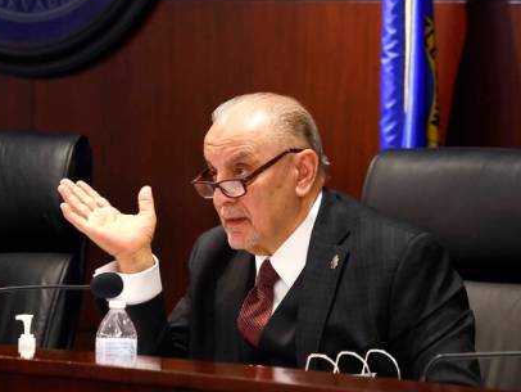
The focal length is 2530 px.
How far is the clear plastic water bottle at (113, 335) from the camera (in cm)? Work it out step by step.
Edges: (117, 298), (116, 364)
True size: about 10.8 cm
Apparent size = sqrt((117 - 116)^2 + (364 - 298)^2) = 66 px
Depth = focal length * true size / apparent size = 2530 * 10.8 / 66 = 414.0 cm
